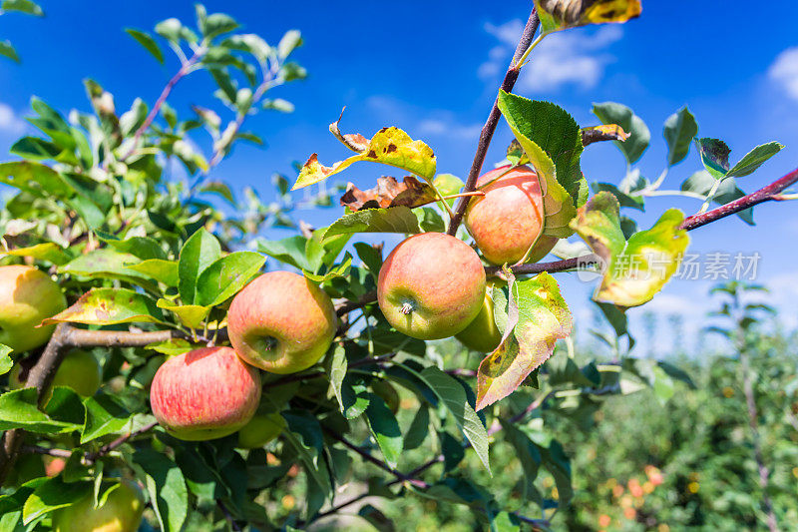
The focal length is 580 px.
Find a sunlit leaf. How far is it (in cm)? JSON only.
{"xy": [110, 308], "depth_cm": 42.0}
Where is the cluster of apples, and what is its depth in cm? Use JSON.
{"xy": [308, 313], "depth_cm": 39.1}
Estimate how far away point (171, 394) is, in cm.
39.8
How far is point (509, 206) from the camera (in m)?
0.360
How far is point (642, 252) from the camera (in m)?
0.295
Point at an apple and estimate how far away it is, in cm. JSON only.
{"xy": [204, 393], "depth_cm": 38.9}
